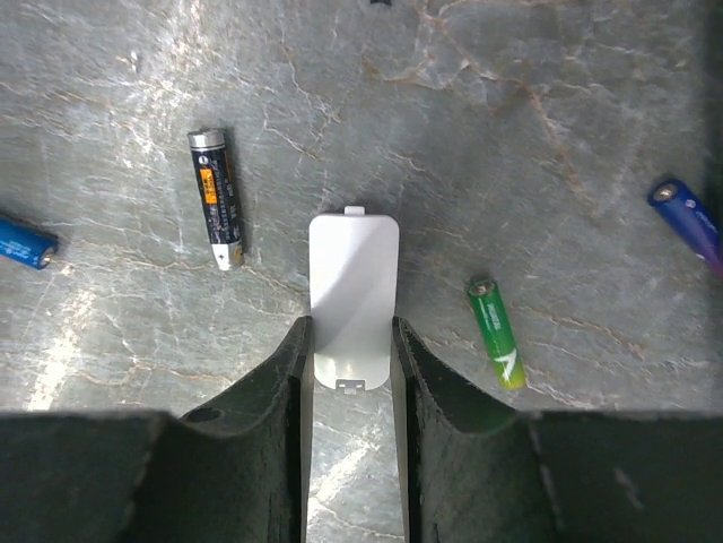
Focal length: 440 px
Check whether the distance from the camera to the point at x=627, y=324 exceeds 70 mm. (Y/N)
Y
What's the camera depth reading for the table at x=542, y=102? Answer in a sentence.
The table at x=542, y=102 sits 126 mm from the camera.
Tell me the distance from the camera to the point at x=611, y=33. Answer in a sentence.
The point at x=611, y=33 appears at a camera distance of 119 mm.
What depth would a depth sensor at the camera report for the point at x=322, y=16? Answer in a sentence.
By my estimate, the point at x=322, y=16 is 117 mm from the camera.
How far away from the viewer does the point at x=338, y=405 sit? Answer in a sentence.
By my estimate, the point at x=338, y=405 is 177 mm from the camera.
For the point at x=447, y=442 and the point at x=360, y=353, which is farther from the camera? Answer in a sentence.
As for the point at x=447, y=442 and the point at x=360, y=353, the farther away is the point at x=360, y=353.
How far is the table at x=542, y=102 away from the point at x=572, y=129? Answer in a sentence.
Taking depth into account, the table at x=542, y=102 and the point at x=572, y=129 are 13 mm apart.
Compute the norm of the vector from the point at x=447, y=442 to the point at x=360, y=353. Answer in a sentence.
In the real scene, the point at x=447, y=442 and the point at x=360, y=353 are separated by 97 mm, point to point.
